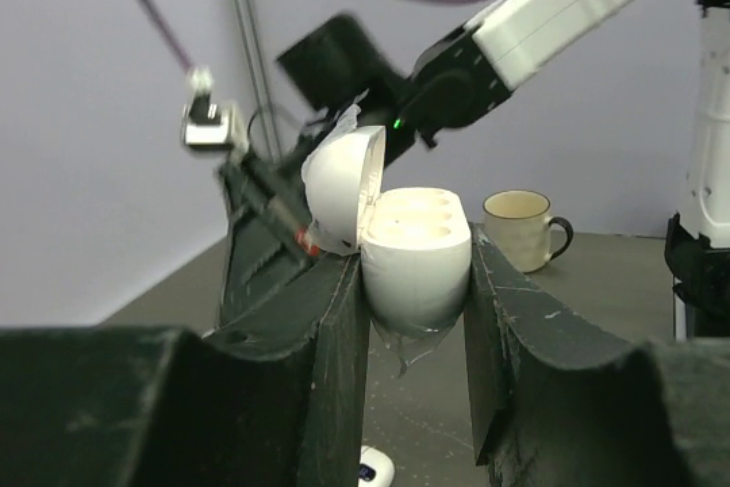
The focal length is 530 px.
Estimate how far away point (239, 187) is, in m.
0.380
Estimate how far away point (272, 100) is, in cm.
103.1
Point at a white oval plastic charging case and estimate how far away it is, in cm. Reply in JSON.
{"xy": [411, 230], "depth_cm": 11.2}
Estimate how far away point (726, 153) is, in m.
0.413
